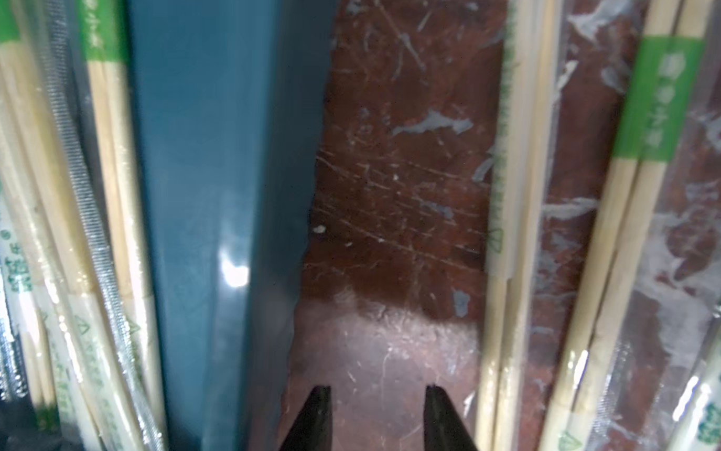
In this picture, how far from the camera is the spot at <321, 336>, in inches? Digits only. 5.0
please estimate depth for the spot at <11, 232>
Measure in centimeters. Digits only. 12.7
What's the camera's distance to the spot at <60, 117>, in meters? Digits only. 0.112
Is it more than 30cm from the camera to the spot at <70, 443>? no
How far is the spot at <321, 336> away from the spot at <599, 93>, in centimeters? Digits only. 10.9
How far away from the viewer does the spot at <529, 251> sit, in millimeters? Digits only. 97
